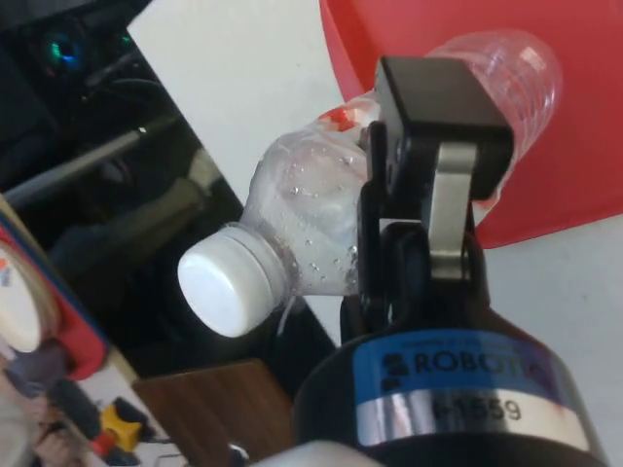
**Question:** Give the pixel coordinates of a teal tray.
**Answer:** can't see any teal tray

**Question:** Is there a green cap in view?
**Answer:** no

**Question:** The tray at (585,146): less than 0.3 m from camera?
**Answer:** no

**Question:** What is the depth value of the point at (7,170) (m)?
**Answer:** 1.42 m

